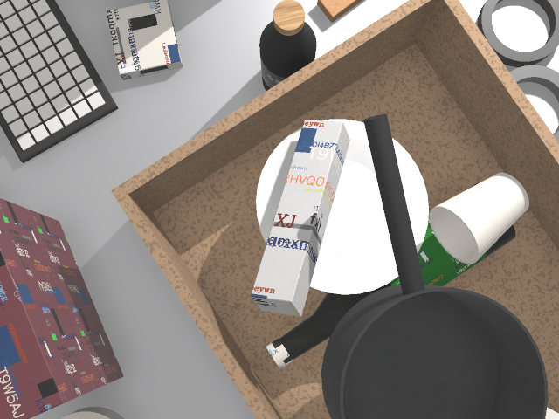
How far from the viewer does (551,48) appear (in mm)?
1041

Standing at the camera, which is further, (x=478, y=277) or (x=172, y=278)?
(x=478, y=277)

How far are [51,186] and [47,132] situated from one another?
6.4cm

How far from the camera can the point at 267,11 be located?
107.1 cm

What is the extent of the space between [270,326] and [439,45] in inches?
14.72

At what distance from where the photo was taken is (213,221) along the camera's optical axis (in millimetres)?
1040

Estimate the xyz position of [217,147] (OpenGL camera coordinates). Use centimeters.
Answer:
(-6.5, 6.6, -92.7)

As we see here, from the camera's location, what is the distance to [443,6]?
0.909 metres

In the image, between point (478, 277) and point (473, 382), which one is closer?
point (473, 382)

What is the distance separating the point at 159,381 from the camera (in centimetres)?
102.2

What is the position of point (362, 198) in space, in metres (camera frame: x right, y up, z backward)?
(0.091, 0.012, -0.972)

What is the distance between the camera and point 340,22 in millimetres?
1069

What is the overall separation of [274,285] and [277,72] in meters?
0.234

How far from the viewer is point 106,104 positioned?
104.4cm

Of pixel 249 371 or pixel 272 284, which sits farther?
pixel 249 371

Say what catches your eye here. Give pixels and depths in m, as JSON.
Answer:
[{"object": "box", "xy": [144, 39], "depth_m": 1.039}]

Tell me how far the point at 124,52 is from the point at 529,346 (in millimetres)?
561

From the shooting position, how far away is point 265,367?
40.19 inches
